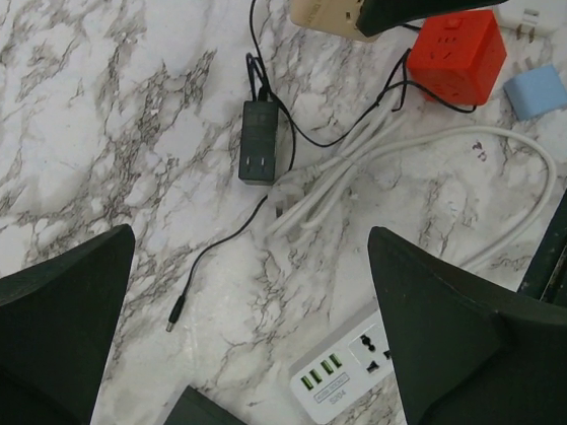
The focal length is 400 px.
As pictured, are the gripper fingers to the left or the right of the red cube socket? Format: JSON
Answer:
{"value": "left"}
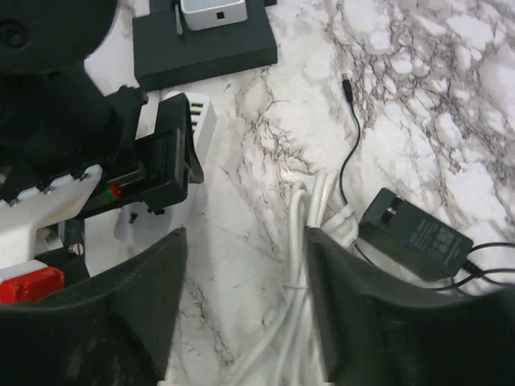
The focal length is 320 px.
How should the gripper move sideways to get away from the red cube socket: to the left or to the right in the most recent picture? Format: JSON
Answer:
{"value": "right"}
